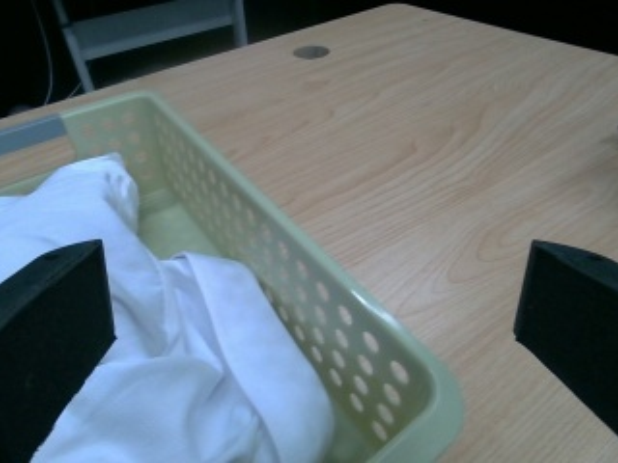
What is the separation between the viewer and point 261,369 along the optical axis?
18.9cm

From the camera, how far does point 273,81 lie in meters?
0.503

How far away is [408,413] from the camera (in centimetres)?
15.5

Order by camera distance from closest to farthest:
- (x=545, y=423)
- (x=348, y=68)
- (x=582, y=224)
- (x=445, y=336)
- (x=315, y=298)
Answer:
(x=315, y=298), (x=545, y=423), (x=445, y=336), (x=582, y=224), (x=348, y=68)

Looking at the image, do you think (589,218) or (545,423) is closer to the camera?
(545,423)

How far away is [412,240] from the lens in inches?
11.79

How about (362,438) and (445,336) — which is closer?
(362,438)

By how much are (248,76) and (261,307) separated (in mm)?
382

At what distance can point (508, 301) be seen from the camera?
260 mm

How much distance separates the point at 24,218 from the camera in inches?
6.73

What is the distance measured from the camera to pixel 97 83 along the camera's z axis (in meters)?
1.762

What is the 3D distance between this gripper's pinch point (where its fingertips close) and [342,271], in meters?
0.056

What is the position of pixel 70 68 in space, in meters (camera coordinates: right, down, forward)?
(-1.007, -0.690, 1.675)

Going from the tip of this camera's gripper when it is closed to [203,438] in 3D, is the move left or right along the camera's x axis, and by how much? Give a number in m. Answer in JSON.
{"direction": "left", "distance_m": 0.040}

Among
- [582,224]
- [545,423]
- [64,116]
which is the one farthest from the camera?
[582,224]

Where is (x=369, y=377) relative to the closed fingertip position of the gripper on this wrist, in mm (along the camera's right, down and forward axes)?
(25, 51, 56)

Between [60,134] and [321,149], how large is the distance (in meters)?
0.215

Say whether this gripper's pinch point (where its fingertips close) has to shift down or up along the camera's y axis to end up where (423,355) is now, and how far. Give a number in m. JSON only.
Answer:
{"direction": "down", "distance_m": 0.033}

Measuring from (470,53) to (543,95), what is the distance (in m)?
0.132

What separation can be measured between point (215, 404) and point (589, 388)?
13.8 cm

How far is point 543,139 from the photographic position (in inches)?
15.64

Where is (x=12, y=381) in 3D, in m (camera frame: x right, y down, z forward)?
(-0.043, 0.022, 0.057)

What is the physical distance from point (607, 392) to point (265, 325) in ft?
0.512

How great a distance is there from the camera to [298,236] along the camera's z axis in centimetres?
18.3

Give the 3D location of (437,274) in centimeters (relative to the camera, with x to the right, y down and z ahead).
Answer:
(8.1, 2.8, 27.6)

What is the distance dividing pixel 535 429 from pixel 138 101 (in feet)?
1.010
